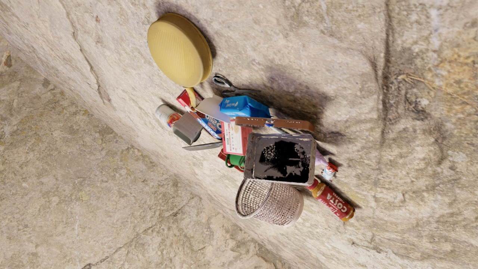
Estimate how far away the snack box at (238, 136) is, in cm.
110.6
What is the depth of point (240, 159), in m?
1.150
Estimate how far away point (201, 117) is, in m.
1.171
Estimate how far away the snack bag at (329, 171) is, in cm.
99.0
